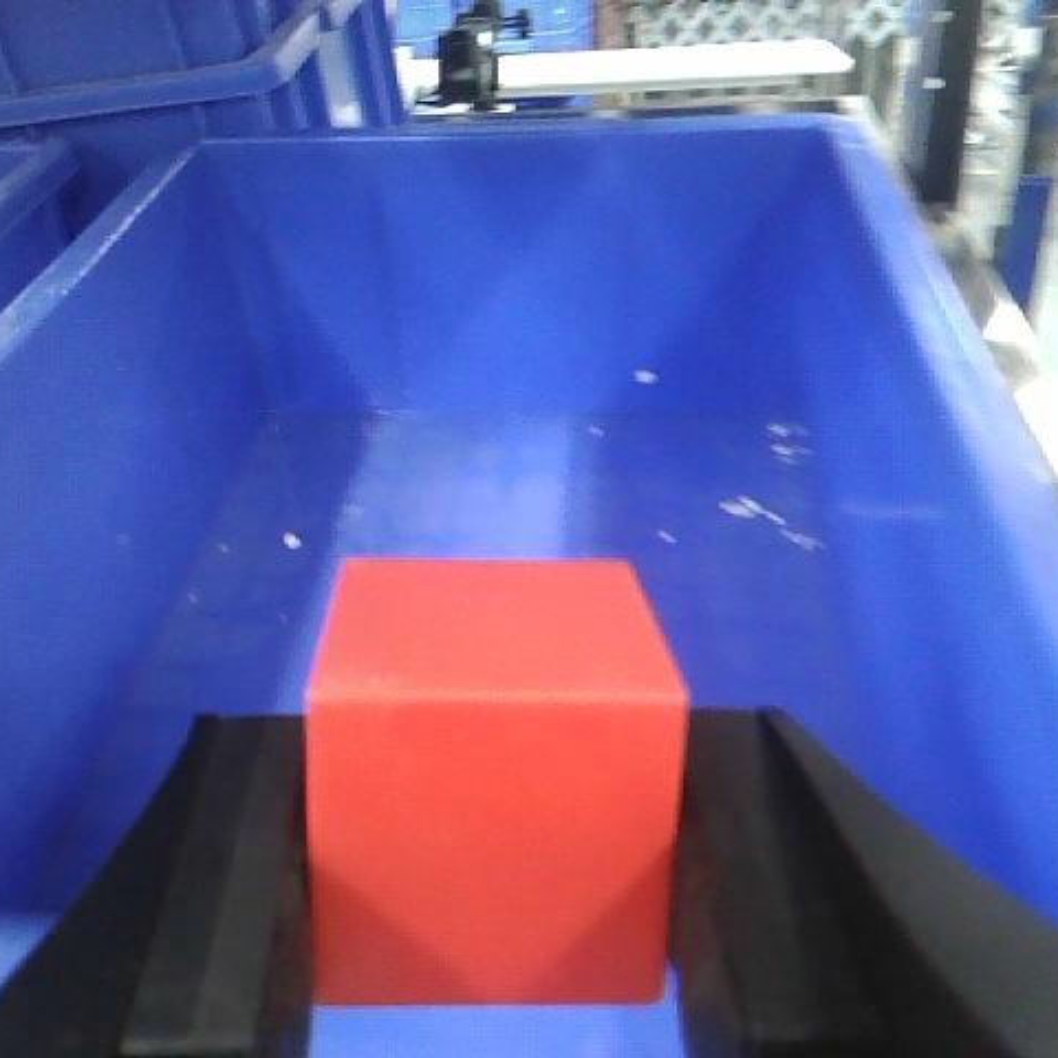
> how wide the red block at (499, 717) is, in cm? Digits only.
3.4
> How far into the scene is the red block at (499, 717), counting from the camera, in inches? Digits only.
3.8
